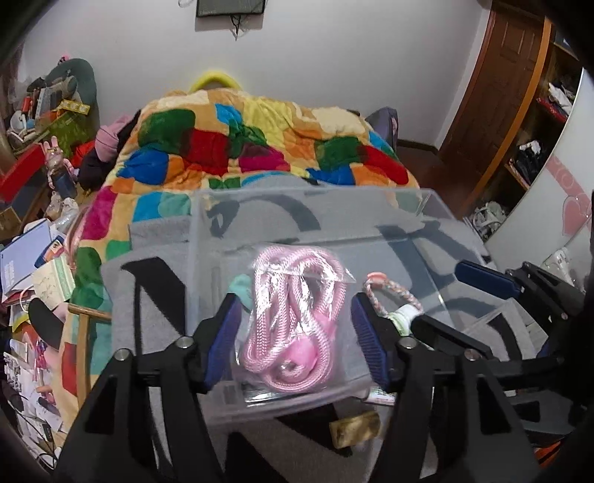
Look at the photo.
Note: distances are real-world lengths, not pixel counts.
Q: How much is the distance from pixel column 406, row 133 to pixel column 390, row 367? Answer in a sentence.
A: Pixel column 406, row 133 and pixel column 390, row 367 sit about 233.0 cm from each other.
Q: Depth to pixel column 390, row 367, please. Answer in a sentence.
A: The photo places pixel column 390, row 367 at a depth of 6.5 cm.
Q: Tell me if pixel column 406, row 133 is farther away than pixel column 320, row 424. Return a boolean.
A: true
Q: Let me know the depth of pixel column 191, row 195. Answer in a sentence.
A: The camera is separated from pixel column 191, row 195 by 47.5 cm.
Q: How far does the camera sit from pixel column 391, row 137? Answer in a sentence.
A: The estimated depth of pixel column 391, row 137 from the camera is 149.6 cm.
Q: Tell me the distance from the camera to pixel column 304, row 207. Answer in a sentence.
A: In camera coordinates, pixel column 304, row 207 has a depth of 20.5 cm.
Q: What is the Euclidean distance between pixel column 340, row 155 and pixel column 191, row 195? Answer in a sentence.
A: Taking depth into account, pixel column 340, row 155 and pixel column 191, row 195 are 43.6 cm apart.
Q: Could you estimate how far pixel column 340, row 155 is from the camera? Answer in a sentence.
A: From where the picture was taken, pixel column 340, row 155 is about 64.5 cm away.
